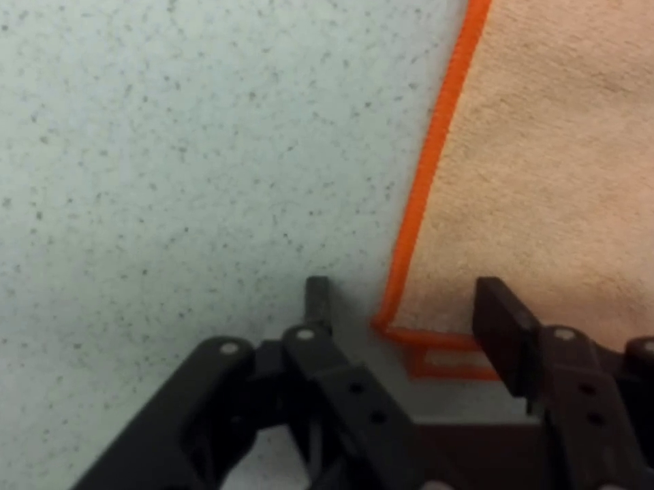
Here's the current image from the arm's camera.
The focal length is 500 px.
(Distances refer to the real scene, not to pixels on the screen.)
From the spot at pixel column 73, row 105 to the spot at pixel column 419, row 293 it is 0.124 m.
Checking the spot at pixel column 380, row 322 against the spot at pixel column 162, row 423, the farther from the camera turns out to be the spot at pixel column 380, row 322.
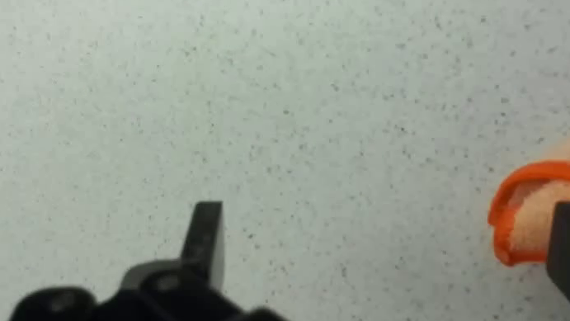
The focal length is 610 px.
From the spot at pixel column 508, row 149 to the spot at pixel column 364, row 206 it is 0.064 m.
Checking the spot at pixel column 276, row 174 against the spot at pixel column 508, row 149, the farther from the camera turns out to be the spot at pixel column 276, row 174.
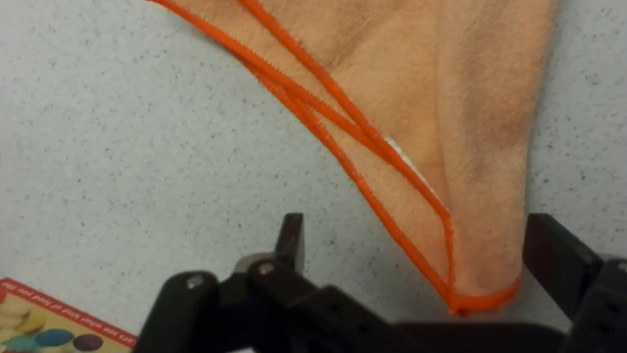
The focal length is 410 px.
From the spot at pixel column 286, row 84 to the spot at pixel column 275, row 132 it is 0.028 m.
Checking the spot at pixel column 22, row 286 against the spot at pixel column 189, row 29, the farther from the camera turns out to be the spot at pixel column 22, row 286.
